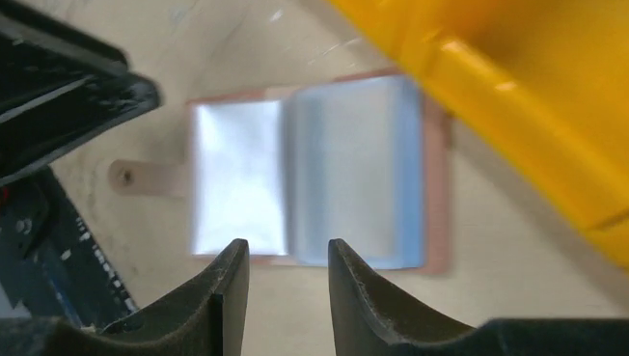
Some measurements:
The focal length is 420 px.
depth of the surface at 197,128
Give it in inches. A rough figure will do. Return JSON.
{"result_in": 10}
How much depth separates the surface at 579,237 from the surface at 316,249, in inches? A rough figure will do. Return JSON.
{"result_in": 2}
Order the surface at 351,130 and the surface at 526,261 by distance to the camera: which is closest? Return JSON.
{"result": "surface at 526,261"}
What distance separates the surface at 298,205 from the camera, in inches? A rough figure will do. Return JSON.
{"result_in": 9}
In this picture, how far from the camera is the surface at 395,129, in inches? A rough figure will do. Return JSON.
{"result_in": 8}
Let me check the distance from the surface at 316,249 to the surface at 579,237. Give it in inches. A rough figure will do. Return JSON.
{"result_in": 5}
